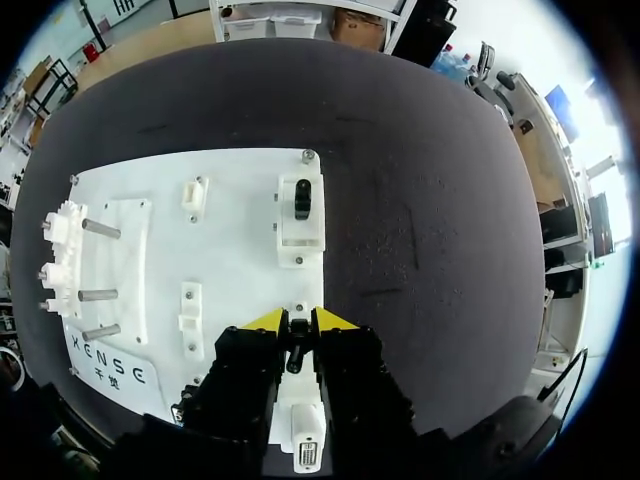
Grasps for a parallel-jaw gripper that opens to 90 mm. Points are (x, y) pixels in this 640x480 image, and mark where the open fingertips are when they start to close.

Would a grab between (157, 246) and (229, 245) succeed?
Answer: No

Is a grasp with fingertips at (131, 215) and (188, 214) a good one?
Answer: No

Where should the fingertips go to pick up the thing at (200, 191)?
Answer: [[176, 201], [215, 201]]

